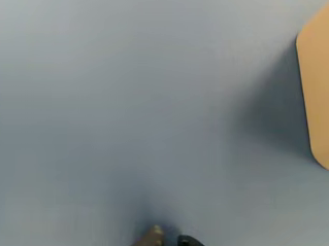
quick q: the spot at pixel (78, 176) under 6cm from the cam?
nope

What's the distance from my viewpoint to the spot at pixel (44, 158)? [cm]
12.2cm

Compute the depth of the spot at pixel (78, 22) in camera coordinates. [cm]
13.4cm

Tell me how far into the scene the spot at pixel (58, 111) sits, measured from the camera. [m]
0.126m

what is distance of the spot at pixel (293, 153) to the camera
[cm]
14.0cm

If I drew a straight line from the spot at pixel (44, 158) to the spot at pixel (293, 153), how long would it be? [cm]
12.8cm

